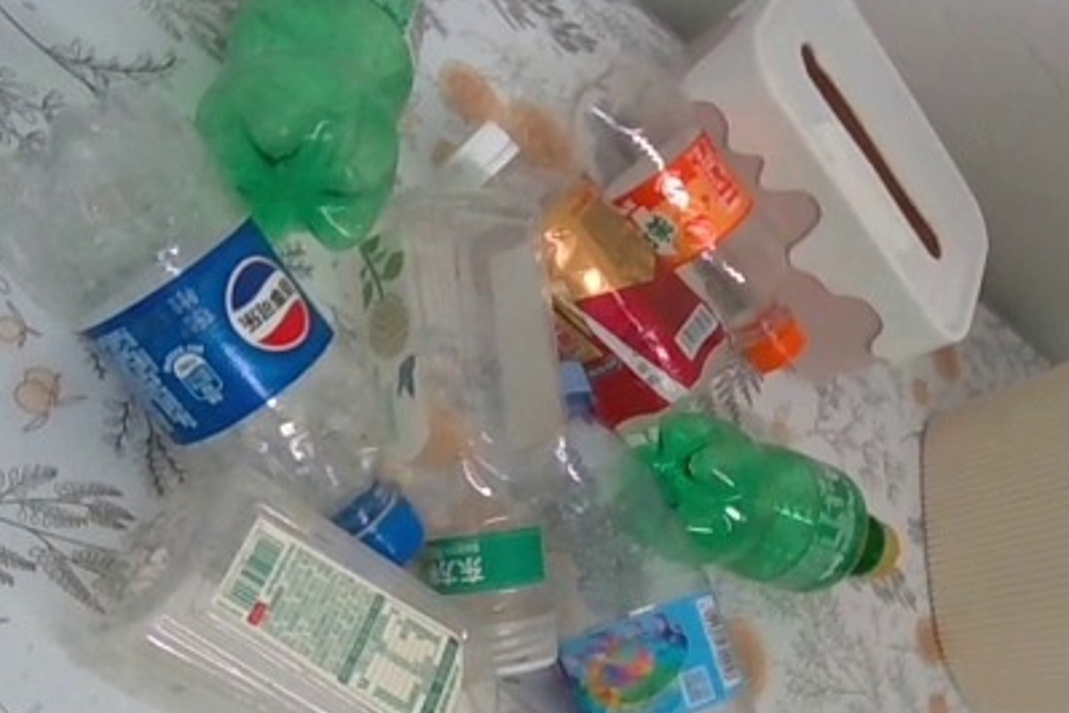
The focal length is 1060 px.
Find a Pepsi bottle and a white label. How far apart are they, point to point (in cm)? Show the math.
Pepsi bottle: at (124, 231), depth ≈ 26.7 cm
White label: at (392, 660), depth ≈ 28.7 cm
Difference in the image plane ≈ 13.0 cm
Depth difference = 28.7 - 26.7 = 2.0 cm
Total distance = √(difference in the image plane² + depth difference²) = √(13.0² + 2.0²) = 13.2 cm
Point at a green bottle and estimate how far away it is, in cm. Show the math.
Location: (301, 105)
Edges: (228, 46), (410, 79)
Span in the image = √((410 - 228)² + (79 - 46)²) = 185 px
Physical span ≈ 5.8 cm
Distance from the camera = focal length × physical span / span in the image = 1060 × 5.8 / 185 = 33.2 cm
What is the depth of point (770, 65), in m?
0.466
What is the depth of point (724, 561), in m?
0.441
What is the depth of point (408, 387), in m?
0.342
